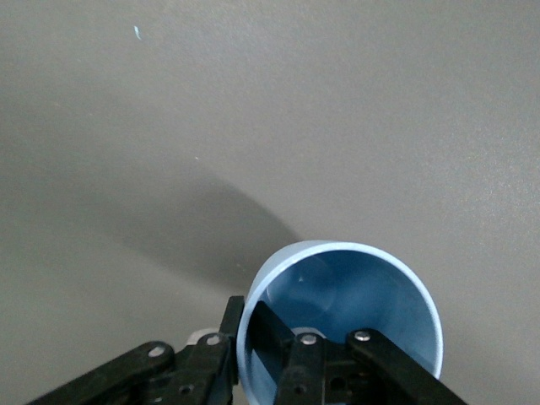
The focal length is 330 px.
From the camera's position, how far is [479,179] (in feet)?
0.754

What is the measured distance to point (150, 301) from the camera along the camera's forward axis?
25.8 cm

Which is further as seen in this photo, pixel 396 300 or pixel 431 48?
pixel 431 48

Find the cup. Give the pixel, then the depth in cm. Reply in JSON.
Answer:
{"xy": [354, 295], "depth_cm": 20.0}

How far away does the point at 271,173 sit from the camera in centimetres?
23.4

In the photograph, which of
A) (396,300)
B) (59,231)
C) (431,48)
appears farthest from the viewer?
(59,231)

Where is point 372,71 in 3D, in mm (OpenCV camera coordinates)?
(67, -90, 218)

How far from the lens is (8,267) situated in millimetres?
256

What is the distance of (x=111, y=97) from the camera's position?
0.746 ft

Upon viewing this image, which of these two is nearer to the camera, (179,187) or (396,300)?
(396,300)

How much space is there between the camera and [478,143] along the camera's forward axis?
0.225 m

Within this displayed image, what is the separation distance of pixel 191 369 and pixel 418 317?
4.08 inches

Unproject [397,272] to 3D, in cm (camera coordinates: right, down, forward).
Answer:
(5.7, 3.1, 14.9)

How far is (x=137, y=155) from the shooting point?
0.235 metres

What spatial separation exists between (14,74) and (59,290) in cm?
16.3

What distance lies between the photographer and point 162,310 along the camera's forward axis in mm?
259

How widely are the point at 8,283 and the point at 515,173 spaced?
1.290 feet

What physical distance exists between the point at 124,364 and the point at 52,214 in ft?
0.630
